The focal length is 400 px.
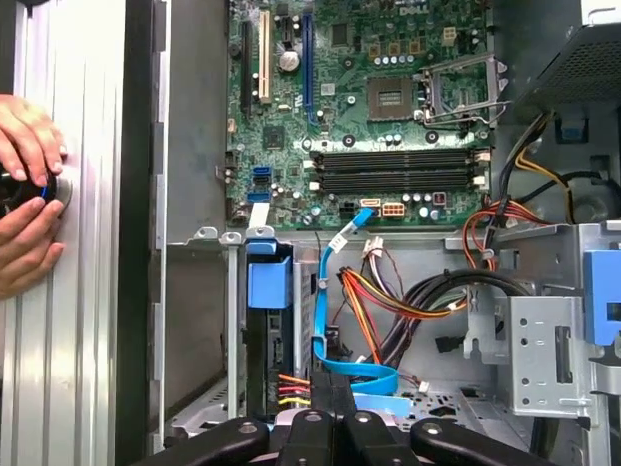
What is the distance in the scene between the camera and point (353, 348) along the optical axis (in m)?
0.37

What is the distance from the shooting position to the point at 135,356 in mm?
224

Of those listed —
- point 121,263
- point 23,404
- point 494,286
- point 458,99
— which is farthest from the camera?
point 23,404

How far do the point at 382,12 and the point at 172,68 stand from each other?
206 mm

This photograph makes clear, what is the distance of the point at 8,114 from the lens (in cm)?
39.4

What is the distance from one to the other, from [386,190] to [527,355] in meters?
0.19

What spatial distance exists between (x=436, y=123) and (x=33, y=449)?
1.754 feet

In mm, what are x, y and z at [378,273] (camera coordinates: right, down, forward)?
(59, 35, 343)

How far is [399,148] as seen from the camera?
0.36 meters

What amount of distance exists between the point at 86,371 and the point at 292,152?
0.32 m

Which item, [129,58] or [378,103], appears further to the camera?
[378,103]

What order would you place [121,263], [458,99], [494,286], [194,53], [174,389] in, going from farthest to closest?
[458,99] → [194,53] → [494,286] → [174,389] → [121,263]

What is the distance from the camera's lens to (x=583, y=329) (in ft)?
0.65

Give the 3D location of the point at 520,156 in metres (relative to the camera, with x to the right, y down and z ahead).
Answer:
(0.169, -0.062, 0.318)

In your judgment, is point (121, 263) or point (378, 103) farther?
point (378, 103)

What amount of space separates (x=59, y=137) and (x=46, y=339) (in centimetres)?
22.3

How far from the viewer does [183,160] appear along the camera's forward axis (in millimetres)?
313

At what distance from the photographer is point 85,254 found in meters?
0.43

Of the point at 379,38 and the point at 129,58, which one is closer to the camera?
the point at 129,58

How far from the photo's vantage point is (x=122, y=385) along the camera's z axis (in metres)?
0.22

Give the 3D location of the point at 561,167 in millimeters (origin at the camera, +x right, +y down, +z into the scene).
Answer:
(221, -58, 348)

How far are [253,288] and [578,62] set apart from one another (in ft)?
0.81

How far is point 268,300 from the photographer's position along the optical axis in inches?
9.07
